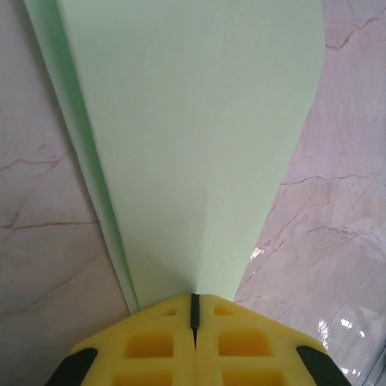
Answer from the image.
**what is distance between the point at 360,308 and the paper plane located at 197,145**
About 189mm.

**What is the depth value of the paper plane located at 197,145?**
It's about 87mm away.

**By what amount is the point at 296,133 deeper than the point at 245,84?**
It's 22mm farther away.

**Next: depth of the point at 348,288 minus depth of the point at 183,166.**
Just about 102mm.

